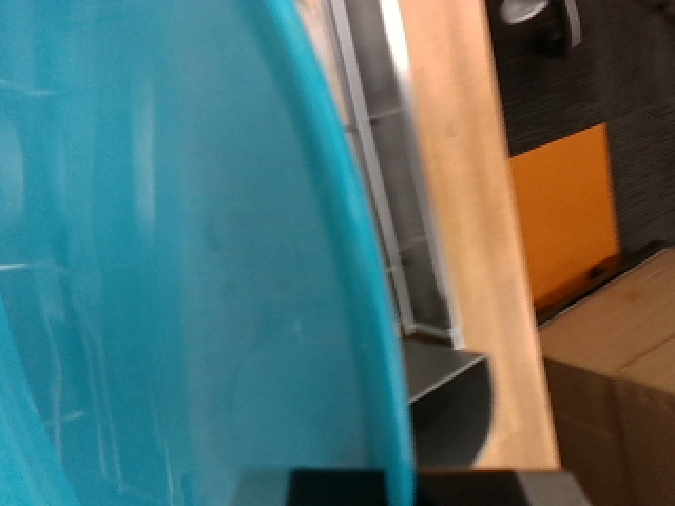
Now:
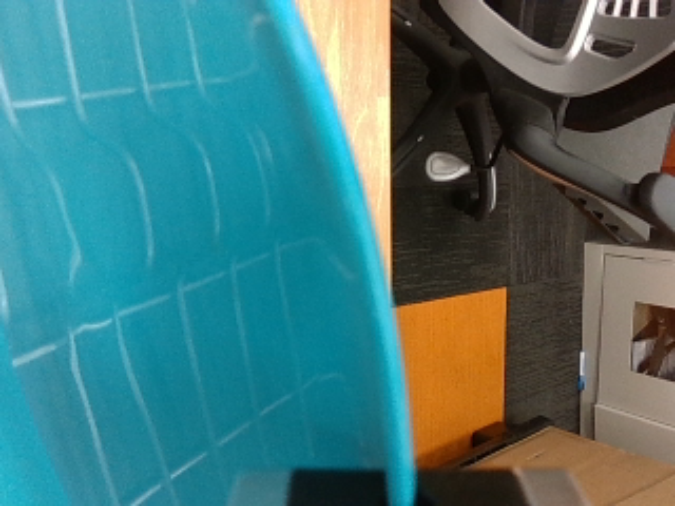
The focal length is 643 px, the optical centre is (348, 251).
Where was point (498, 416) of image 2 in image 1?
[612, 250]
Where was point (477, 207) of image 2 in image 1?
[561, 46]
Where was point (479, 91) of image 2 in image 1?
out of view
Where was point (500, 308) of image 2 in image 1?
[600, 145]
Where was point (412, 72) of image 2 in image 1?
out of view
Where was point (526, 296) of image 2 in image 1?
[624, 128]
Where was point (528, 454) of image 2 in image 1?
[648, 273]
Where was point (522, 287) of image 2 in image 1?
[619, 120]
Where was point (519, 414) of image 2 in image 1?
[635, 243]
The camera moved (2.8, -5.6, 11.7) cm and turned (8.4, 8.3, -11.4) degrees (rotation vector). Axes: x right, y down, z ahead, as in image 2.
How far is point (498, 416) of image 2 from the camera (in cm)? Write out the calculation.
Same point in image 1: (612, 250)
Lens distortion: small
Without the rotation = (612, 250) rotated by (-8.4, -8.3, 11.4) degrees = (498, 384)
Shift in y = 384 - 416 = -32 px
Pixels from centre = 384 - 251 = 133 px
Depth = (focal length · move down - pixels from centre · move ahead) / shift = (643 · (-5.6) - 133 · 11.7) / (-32) = (-3600.8 - 1556.1) / (-32) = -5156.9 / (-32) = 161.2 cm
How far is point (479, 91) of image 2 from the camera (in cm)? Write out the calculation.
Same point in image 1: out of view, so can't triangulate
Depth ≈ 120.8 cm
